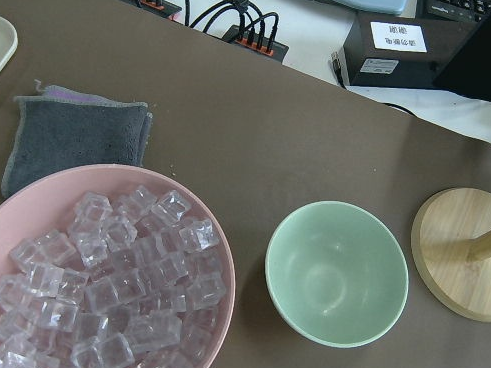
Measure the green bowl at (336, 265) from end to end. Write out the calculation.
Physical span ≈ 13.2 cm
Endpoints: (336, 201), (336, 346)
Span in pixels = 346 − 201 = 145 px
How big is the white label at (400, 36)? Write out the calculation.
Physical span ≈ 7.9 cm
Endpoints: (372, 34), (423, 39)
Span in pixels = √((423 − 372)² + (39 − 34)²) = 51 px
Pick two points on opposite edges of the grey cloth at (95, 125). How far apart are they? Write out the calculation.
Physical span ≈ 13.6 cm
Endpoints: (14, 145), (149, 112)
Span in pixels = √((149 − 14)² + (145 − 112)²) = 139 px
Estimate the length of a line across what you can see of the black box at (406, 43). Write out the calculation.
Physical span ≈ 10.3 cm
Endpoints: (402, 87), (409, 18)
Span in pixels = √((409 − 402)² + (87 − 18)²) = 69 px
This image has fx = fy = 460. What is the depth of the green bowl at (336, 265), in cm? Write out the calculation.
Depth = focal length × physical span ÷ span in pixels = 460 × 13.2 ÷ 145 = 41.9 cm
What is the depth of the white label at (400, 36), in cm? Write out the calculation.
Depth = focal length × physical span ÷ span in pixels = 460 × 7.9 ÷ 51 = 71.3 cm
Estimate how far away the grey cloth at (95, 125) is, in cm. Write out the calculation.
Depth = focal length × physical span ÷ span in pixels = 460 × 13.6 ÷ 139 = 45.0 cm
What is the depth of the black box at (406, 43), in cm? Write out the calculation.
Depth = focal length × physical span ÷ span in pixels = 460 × 10.3 ÷ 69 = 68.7 cm
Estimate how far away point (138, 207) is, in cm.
39.6
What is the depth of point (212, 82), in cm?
54.5
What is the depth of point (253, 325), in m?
0.442
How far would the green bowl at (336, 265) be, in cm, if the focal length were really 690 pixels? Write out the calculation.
Depth = focal length × physical span ÷ span in pixels = 690 × 13.2 ÷ 145 = 62.8 cm
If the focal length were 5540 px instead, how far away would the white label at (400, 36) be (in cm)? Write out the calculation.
Depth = focal length × physical span ÷ span in pixels = 5540 × 7.9 ÷ 51 = 858.2 cm
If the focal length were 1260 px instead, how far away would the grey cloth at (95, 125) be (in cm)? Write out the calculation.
Depth = focal length × physical span ÷ span in pixels = 1260 × 13.6 ÷ 139 = 123.3 cm
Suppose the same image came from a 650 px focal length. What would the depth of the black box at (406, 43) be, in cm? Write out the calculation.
Depth = focal length × physical span ÷ span in pixels = 650 × 10.3 ÷ 69 = 97.0 cm
